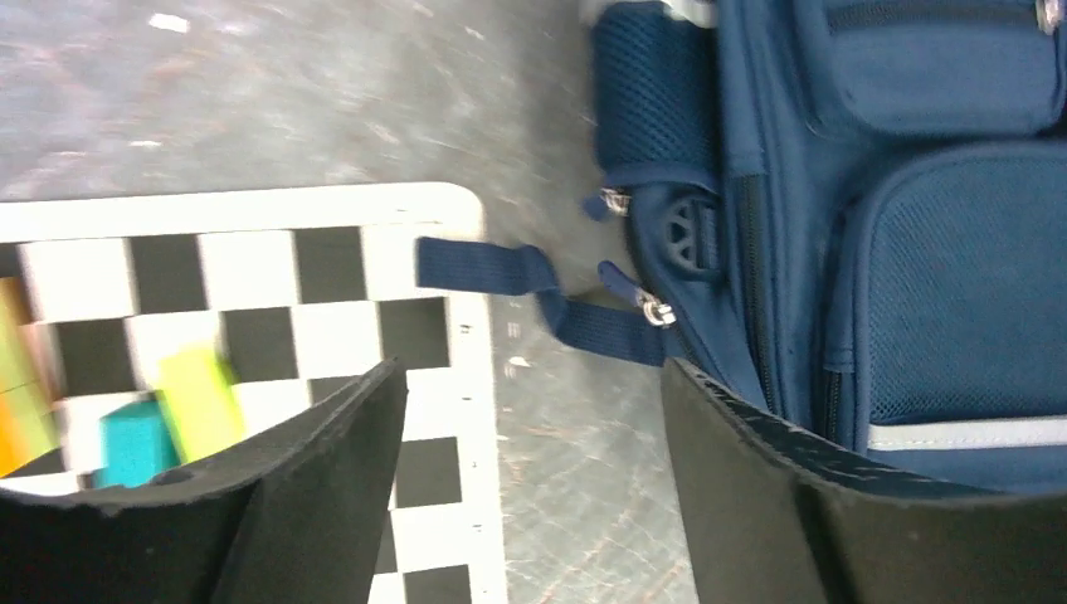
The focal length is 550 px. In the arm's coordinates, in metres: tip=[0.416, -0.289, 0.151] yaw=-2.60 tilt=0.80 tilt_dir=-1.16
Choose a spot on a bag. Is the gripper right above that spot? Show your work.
Bag: pixel (834, 173)
Going straight down, the gripper lands at: (501, 317)
Error right in the image ≈ 0.120 m
Error up in the image ≈ 0.063 m
Image right, in the arm's axes = (cos(yaw), sin(yaw)) = (cos(-2.60), sin(-2.60)) = (-0.857, -0.516)
Image up, in the arm's axes = (-sin(yaw), cos(yaw)) = (0.516, -0.857)
Move = error right × image right + error up × image up = 0.120 × (-0.857, -0.516) + 0.063 × (0.516, -0.857) = (-0.070, -0.116) m
Target = tip + move = (0.416, -0.289) + (-0.070, -0.116) = (0.346, -0.405) m
Length of the move = √((-0.070)² + (-0.116)²) = 0.135 m
Lined up (within 0.02 m)? 0.135 ≥ 0.02, so no
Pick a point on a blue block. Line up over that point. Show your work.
Blue block: pixel (139, 446)
Going straight down, the gripper lands at: (501, 317)
Error right in the image ≈ -0.163 m
Error up in the image ≈ -0.051 m
Image right, in the arm's axes = (cos(yaw), sin(yaw)) = (cos(-2.60), sin(-2.60)) = (-0.857, -0.516)
Image up, in the arm's axes = (-sin(yaw), cos(yaw)) = (0.516, -0.857)
Move = error right × image right + error up × image up = -0.163 × (-0.857, -0.516) + (-0.051) × (0.516, -0.857) = (0.113, 0.128) m
Target = tip + move = (0.416, -0.289) + (0.113, 0.128) = (0.529, -0.161) m
Length of the move = √(0.113² + 0.128²) = 0.171 m
Lined up already (within 0.02 m)? 0.171 ≥ 0.02, so no
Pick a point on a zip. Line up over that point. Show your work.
Zip: pixel (750, 183)
Going straight down, the gripper lands at: (501, 317)
Error right in the image ≈ 0.084 m
Error up in the image ≈ 0.058 m
Image right, in the arm's axes = (cos(yaw), sin(yaw)) = (cos(-2.60), sin(-2.60)) = (-0.857, -0.516)
Image up, in the arm's axes = (-sin(yaw), cos(yaw)) = (0.516, -0.857)
Move = error right × image right + error up × image up = 0.084 × (-0.857, -0.516) + 0.058 × (0.516, -0.857) = (-0.042, -0.093) m
Target = tip + move = (0.416, -0.289) + (-0.042, -0.093) = (0.374, -0.382) m
Length of the move = √((-0.042)² + (-0.093)²) = 0.102 m
Lined up already (within 0.02 m)? 0.102 ≥ 0.02, so no
